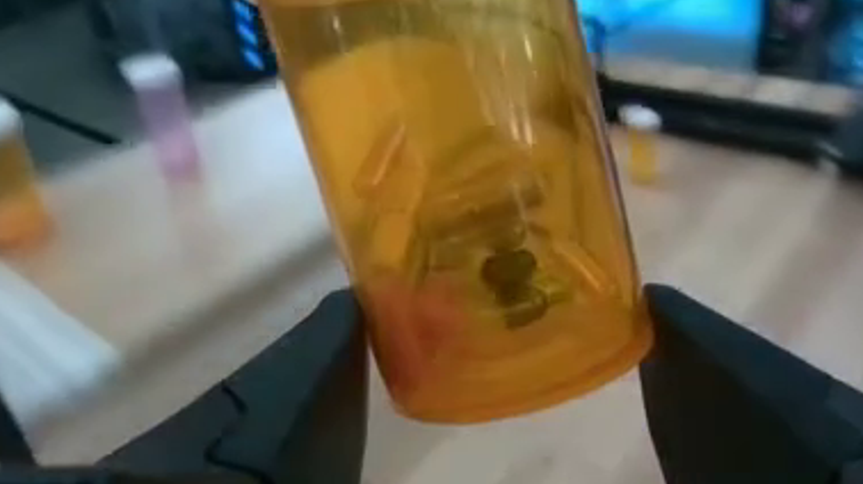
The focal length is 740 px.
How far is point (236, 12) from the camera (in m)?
3.516
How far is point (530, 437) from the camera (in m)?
0.417
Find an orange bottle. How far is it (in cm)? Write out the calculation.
Location: (457, 122)
Edge pixels: (316, 177), (593, 76)
Span in pixels = √((593 − 316)² + (177 − 76)²) = 295 px
True span ≈ 3.8 cm
Distance from the camera = focal length × true span / span in pixels = 740 × 3.8 / 295 = 9.5 cm
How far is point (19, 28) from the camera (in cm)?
383.7
